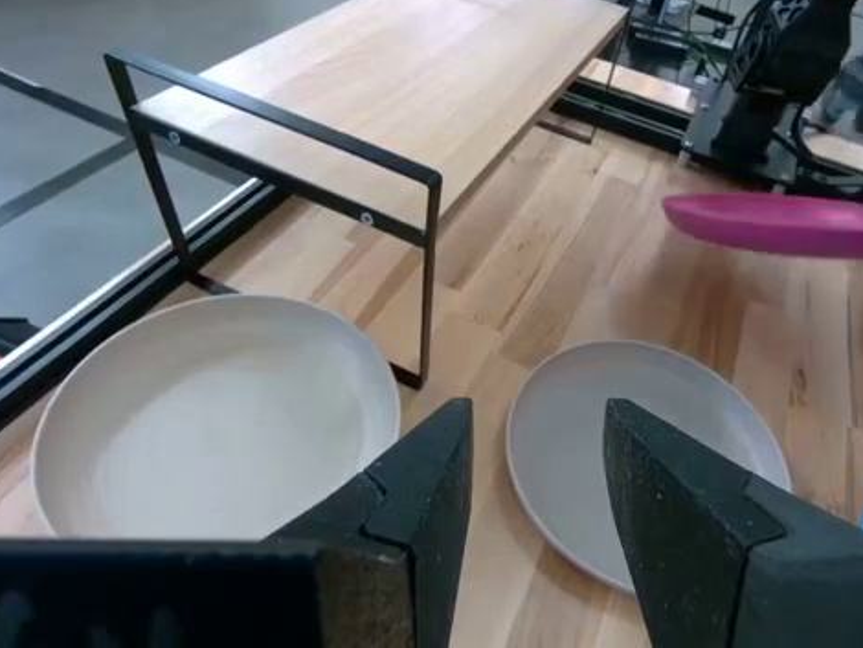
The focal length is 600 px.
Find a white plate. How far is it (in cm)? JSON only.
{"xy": [221, 415], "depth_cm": 38.1}
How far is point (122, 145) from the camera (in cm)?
196.7
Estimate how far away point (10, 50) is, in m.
2.274
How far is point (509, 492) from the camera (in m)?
0.375
